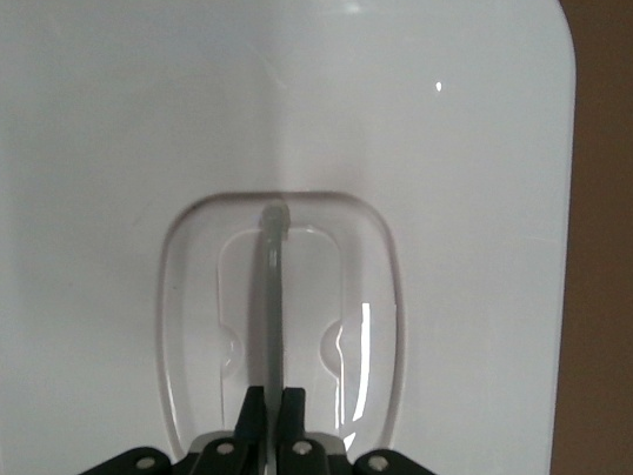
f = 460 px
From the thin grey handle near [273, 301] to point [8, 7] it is 0.143 m.
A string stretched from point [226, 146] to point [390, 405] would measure 0.125 m.
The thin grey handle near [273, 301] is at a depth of 0.175 m.
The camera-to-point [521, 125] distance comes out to 0.182 m.
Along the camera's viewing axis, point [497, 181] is 0.184 m out.
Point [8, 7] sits 0.163 m from the camera.
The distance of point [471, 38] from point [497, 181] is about 0.055 m.
